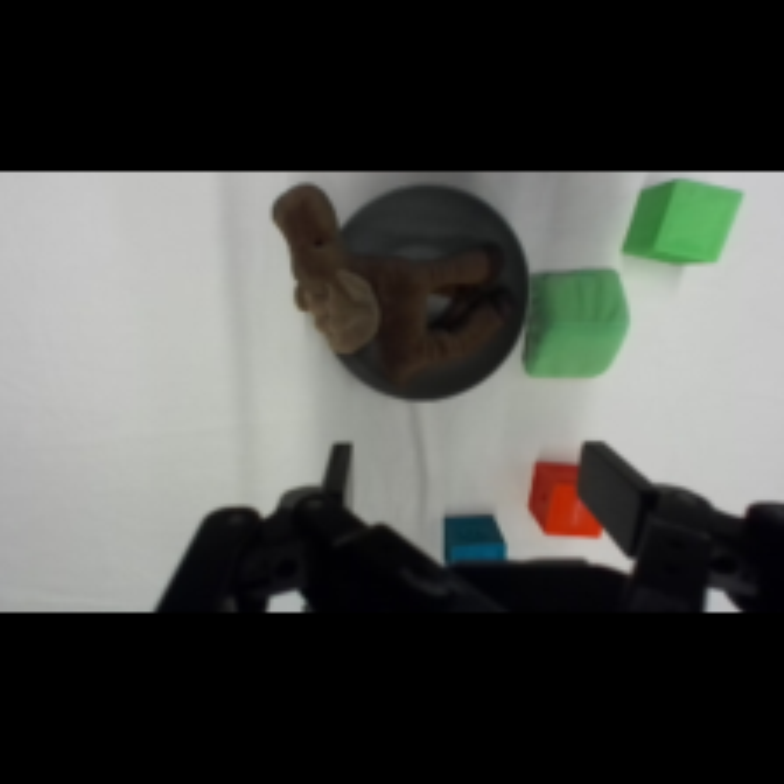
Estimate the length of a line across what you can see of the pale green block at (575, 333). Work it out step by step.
True span ≈ 9.8 cm
Edges: (575, 271), (575, 376)
Span in the image = 376 − 271 = 105 px
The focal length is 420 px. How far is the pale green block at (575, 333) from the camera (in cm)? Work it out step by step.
Distance = focal length × true span ÷ span in the image = 420 × 9.8 ÷ 105 = 39.2 cm
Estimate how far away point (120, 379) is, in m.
0.430
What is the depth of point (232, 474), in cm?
45.8
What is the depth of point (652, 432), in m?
0.449
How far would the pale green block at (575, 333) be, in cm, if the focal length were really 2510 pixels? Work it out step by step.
Distance = focal length × true span ÷ span in the image = 2510 × 9.8 ÷ 105 = 234.3 cm
